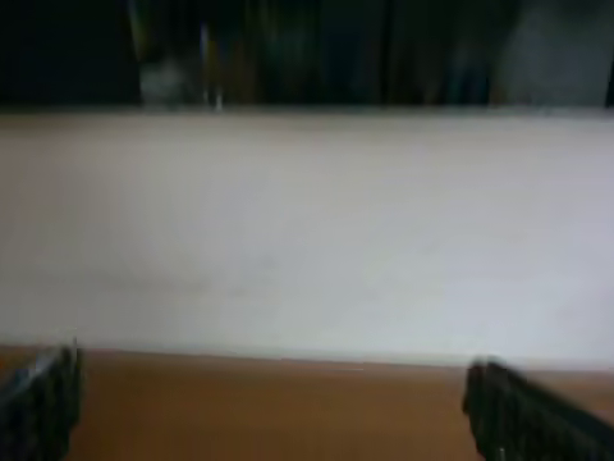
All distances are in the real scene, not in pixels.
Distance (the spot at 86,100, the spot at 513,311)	73.8 cm.
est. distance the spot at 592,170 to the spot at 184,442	65.1 cm.
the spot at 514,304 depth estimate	65.1 cm.
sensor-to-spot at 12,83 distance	61.5 cm.
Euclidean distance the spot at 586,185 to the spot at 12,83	85.8 cm.
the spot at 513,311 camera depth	65.6 cm.
